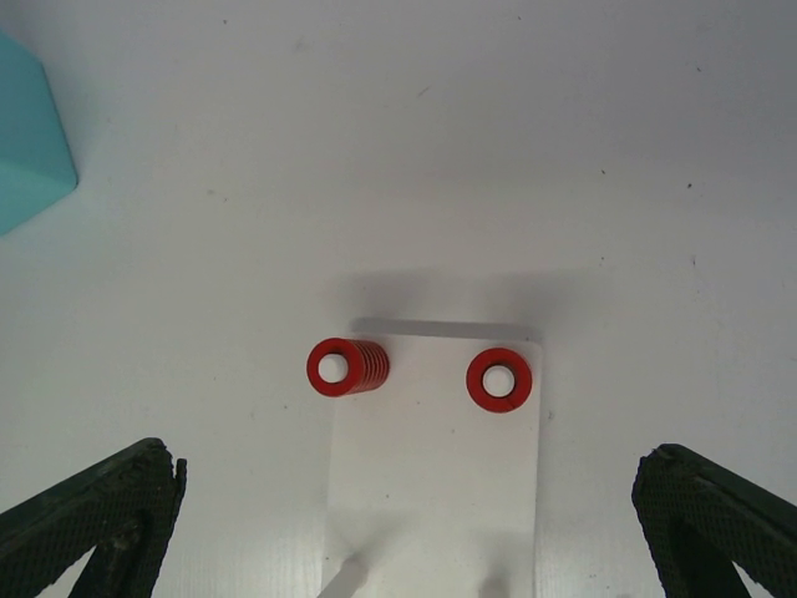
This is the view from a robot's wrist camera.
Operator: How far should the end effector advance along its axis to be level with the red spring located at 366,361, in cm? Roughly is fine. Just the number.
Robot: 14
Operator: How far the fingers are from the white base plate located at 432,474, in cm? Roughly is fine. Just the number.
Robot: 19
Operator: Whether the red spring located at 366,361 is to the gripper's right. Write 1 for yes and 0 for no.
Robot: 0
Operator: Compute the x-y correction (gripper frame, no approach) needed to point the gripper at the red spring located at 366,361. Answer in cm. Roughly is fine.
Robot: left: 2 and down: 7
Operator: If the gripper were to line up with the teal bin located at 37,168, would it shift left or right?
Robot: left
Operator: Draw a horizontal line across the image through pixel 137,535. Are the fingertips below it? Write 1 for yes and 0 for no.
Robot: 0
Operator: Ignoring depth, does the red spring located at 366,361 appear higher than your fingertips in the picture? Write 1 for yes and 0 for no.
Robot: 1
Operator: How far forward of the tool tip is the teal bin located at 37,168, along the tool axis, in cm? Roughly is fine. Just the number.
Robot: 28
